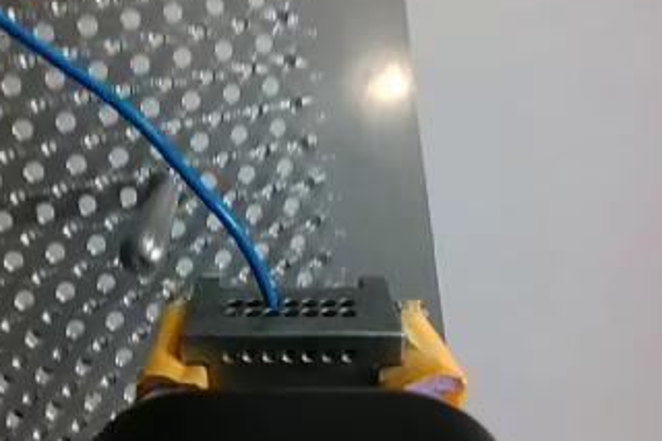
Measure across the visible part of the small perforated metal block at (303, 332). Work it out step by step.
Physical size ≈ 4.0 cm
Edges: (183, 332), (400, 332)
Size in pixels = 400 - 183 = 217 px
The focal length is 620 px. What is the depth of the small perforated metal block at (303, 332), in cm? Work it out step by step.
Depth = focal length · physical size / size in pixels = 620 · 4.0 / 217 = 11.4 cm
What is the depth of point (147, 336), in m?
0.323
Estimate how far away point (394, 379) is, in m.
0.113
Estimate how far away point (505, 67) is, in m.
0.347
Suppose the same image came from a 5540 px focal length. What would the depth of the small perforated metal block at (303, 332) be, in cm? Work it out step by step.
Depth = focal length · physical size / size in pixels = 5540 · 4.0 / 217 = 102.1 cm
